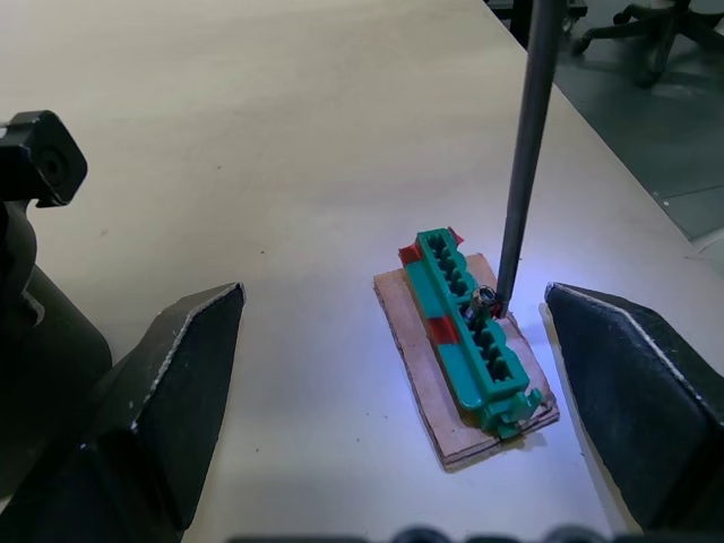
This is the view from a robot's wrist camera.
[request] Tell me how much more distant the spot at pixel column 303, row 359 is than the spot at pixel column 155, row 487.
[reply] Roughly 1.5 in.
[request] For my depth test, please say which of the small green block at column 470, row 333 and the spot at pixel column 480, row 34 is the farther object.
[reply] The spot at pixel column 480, row 34.
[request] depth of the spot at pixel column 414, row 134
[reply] Roughly 5.9 in.
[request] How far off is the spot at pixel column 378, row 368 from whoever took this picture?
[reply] Roughly 3.9 in.
